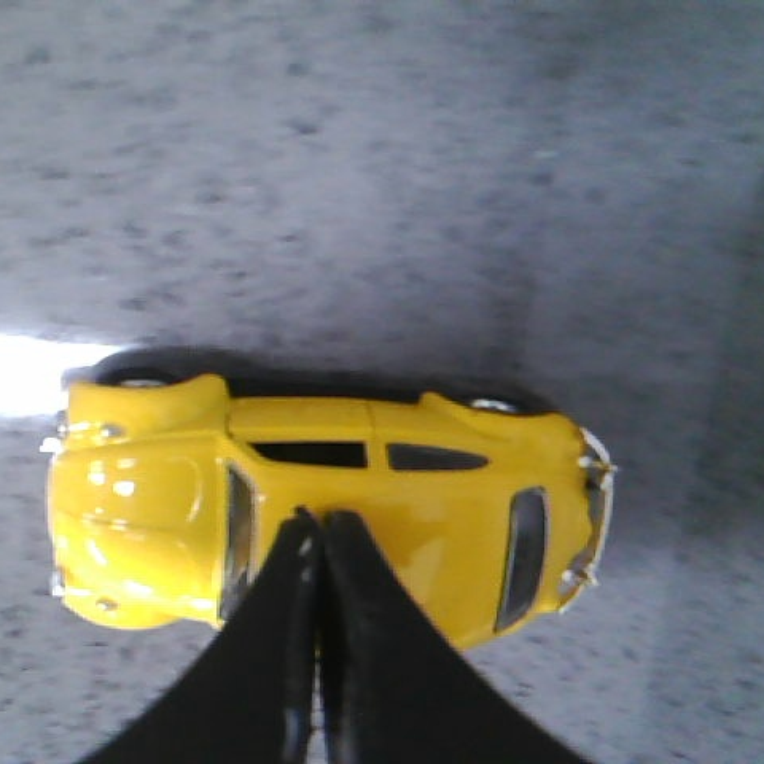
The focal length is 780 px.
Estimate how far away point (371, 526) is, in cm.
12.5
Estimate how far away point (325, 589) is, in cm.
9.5
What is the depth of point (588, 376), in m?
0.158
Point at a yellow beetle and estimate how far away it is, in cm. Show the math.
Pixel: (481, 497)
Edge pixels: (47, 489), (604, 538)
Apparent size = √((604 − 47)² + (538 − 489)²) = 559 px
Physical size ≈ 10.0 cm
Distance = focal length × physical size / apparent size = 780 × 10.0 / 559 = 14.0 cm
